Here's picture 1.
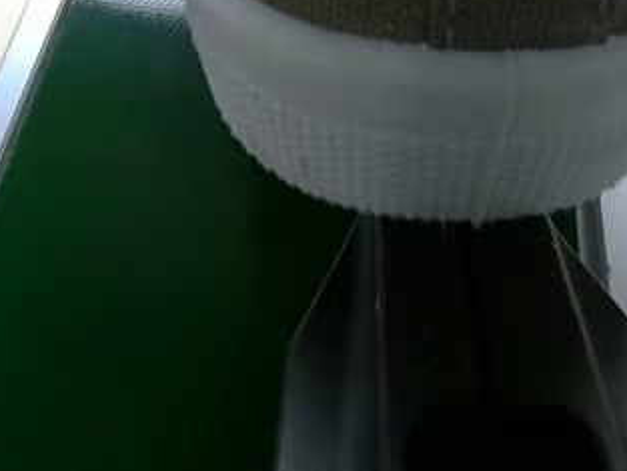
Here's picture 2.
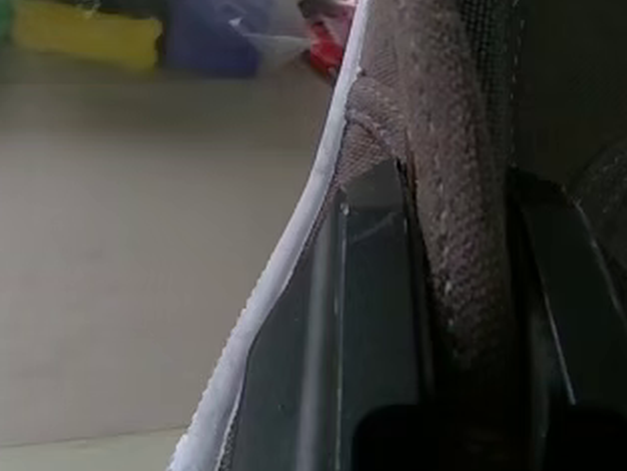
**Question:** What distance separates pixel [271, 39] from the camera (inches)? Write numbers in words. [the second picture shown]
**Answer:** fifteen inches

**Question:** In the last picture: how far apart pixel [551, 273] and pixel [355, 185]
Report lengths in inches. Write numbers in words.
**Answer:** one inch

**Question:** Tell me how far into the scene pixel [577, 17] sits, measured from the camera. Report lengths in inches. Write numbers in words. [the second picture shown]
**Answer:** four inches

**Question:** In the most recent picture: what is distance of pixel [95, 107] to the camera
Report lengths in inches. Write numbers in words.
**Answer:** fourteen inches

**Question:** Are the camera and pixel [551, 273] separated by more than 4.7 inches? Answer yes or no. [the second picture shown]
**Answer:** no

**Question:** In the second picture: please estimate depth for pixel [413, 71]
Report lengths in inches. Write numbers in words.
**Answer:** three inches

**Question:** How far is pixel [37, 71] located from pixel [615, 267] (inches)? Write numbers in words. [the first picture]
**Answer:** three inches

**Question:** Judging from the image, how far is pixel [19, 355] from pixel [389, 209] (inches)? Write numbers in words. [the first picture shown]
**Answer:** two inches

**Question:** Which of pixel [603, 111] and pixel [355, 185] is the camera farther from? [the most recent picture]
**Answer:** pixel [603, 111]

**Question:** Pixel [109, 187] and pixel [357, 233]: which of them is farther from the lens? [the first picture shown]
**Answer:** pixel [109, 187]

